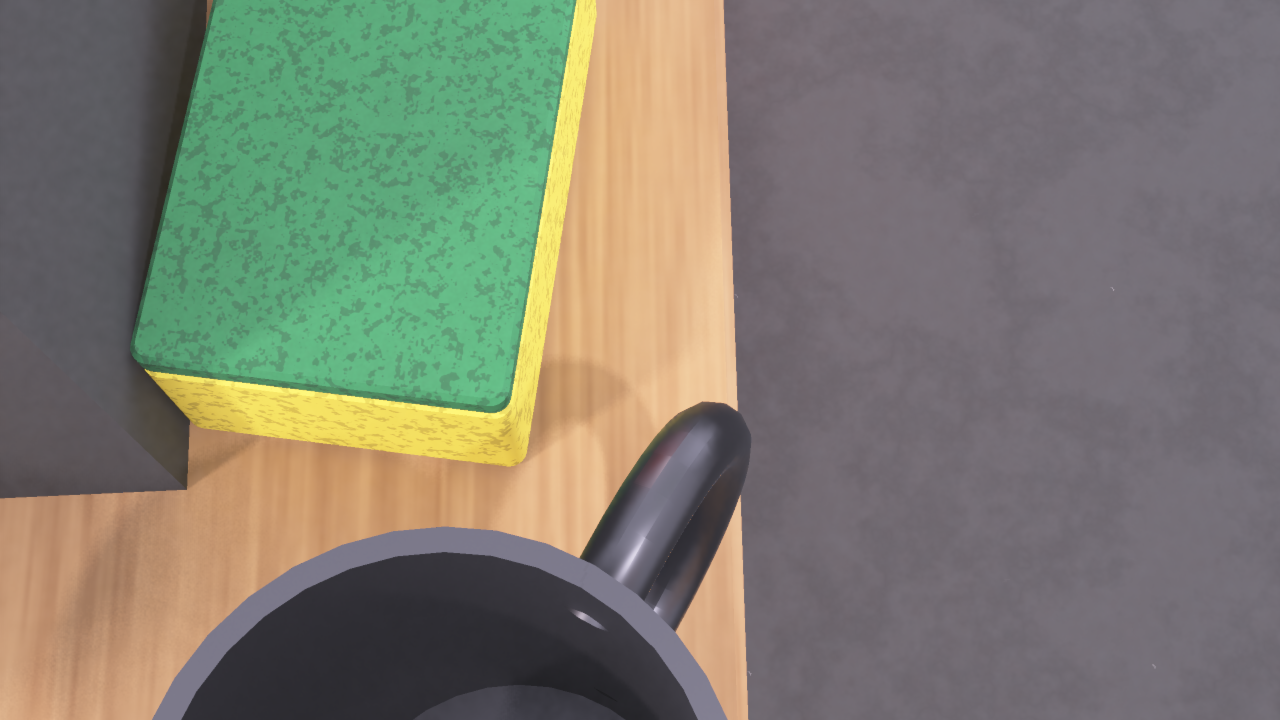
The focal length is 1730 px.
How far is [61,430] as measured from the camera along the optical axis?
0.913ft

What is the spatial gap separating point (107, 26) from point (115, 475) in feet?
0.26

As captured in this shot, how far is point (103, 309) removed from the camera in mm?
271

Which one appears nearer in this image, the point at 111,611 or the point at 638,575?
the point at 638,575

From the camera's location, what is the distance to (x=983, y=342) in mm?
1156

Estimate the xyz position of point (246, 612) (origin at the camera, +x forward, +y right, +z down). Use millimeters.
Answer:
(197, -45, 29)

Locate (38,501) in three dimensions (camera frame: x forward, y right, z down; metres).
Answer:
(0.316, -0.109, 0.026)

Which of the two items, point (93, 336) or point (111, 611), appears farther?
point (111, 611)

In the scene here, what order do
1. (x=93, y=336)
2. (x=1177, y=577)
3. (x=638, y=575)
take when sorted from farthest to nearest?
(x=1177, y=577)
(x=93, y=336)
(x=638, y=575)

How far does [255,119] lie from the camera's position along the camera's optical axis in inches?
11.63

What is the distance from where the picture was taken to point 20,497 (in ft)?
1.04

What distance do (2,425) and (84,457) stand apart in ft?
0.07

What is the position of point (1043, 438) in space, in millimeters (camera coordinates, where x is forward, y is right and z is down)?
(1134, 264, 51)

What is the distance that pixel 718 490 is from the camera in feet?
0.84

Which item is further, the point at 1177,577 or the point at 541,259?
the point at 1177,577

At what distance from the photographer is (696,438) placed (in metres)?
0.22

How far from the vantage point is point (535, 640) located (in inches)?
9.93

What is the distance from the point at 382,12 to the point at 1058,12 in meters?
1.01

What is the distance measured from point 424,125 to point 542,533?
0.248ft

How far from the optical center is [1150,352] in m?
1.15

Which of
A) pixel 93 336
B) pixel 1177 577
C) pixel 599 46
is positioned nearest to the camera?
pixel 93 336

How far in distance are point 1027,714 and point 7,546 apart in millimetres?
863

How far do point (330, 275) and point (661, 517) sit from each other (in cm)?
9.5
